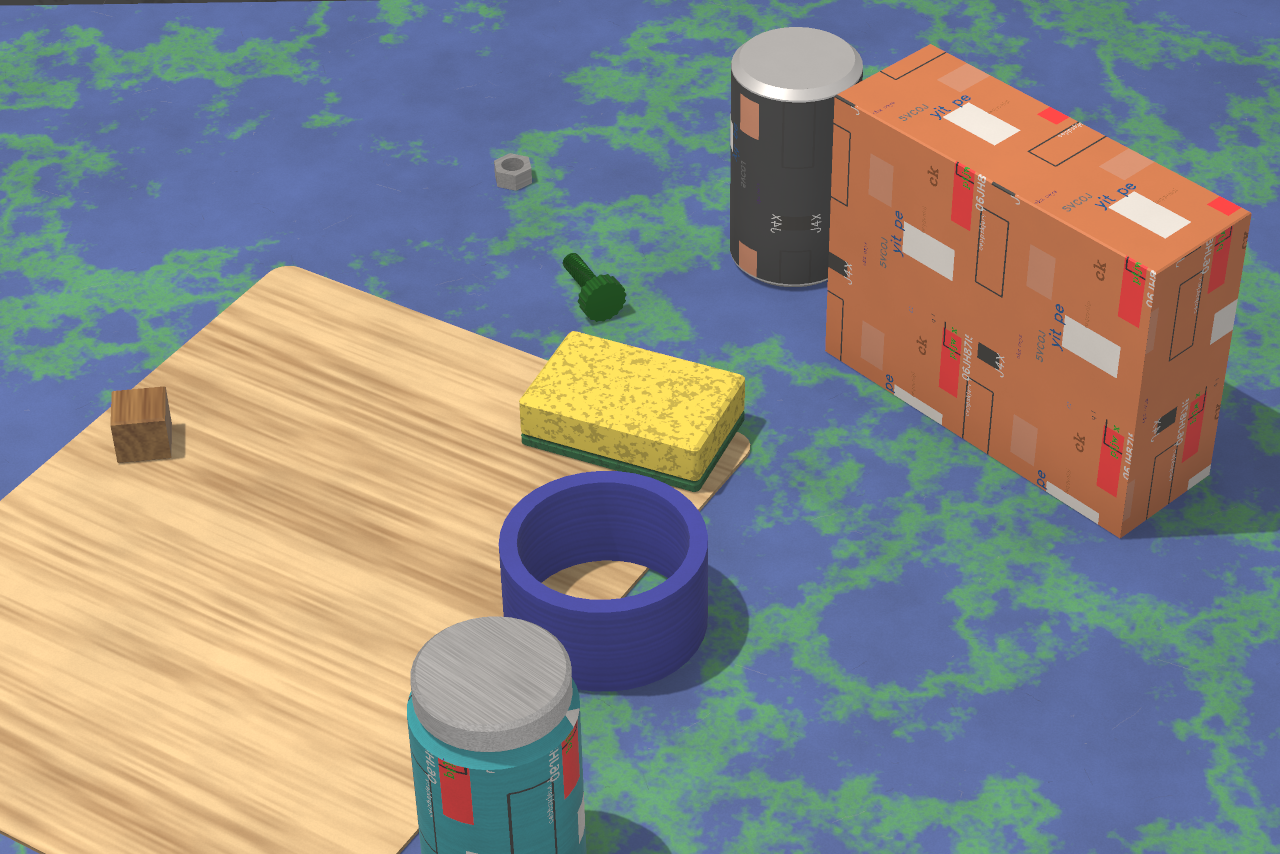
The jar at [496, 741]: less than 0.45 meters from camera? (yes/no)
No.
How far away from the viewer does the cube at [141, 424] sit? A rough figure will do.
1.3 meters.
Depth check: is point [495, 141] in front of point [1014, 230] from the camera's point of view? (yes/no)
No.
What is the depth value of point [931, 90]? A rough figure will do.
1.2 meters.
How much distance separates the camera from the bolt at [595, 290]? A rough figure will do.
1.4 meters.
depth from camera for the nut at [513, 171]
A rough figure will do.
1.5 meters.
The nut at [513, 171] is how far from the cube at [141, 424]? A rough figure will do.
0.3 meters.
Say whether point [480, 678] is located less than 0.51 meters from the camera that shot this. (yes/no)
No.
